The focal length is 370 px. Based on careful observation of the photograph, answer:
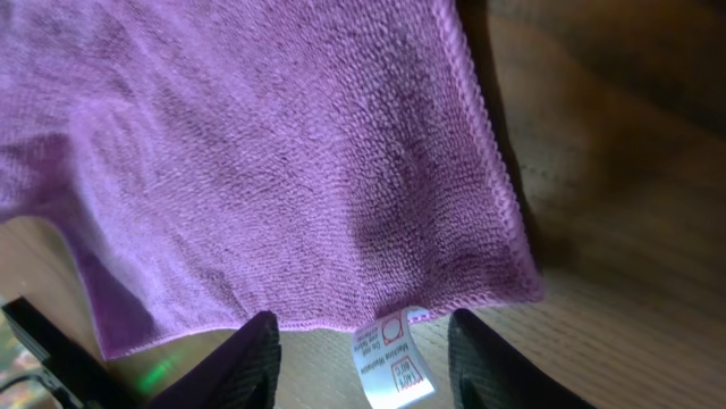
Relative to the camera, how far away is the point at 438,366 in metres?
0.13

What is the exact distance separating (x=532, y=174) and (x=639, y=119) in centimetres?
2.3

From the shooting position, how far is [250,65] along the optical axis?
11.5 cm

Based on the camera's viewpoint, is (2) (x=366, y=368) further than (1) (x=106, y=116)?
No

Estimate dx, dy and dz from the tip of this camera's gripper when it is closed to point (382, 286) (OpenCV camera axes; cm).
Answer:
(0.8, -0.7, 2.5)

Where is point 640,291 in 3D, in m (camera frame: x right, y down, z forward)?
(0.067, 0.021, 0.087)

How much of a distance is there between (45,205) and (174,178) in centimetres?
13.2

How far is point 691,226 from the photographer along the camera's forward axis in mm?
77

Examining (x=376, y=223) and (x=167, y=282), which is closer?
(x=376, y=223)

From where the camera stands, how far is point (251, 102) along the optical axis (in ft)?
0.40

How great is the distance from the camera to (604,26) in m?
0.07

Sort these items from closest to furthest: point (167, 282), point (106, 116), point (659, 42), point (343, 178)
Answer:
point (659, 42) < point (343, 178) < point (106, 116) < point (167, 282)

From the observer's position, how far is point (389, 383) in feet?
0.30

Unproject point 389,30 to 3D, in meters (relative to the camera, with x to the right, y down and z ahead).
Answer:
(0.007, -0.042, 0.089)

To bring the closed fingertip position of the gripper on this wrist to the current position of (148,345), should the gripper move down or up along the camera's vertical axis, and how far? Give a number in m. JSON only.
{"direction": "down", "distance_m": 0.056}

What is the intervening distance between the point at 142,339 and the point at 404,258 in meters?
0.21

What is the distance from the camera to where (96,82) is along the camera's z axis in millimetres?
158

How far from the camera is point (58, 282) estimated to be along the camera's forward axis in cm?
32.6

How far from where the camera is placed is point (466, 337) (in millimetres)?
80

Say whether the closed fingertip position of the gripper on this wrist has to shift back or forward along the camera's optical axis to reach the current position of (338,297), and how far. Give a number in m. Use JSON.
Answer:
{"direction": "forward", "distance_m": 0.041}

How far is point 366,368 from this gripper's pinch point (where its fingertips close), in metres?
0.009

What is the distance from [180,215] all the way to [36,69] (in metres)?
0.09

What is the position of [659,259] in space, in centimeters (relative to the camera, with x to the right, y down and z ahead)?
(6.7, 1.3, 8.2)

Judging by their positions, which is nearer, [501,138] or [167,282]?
[501,138]

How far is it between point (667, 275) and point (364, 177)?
7.7 centimetres

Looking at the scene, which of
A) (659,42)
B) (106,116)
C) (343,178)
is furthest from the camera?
(106,116)

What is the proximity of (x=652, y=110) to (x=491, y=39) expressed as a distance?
1.38 inches
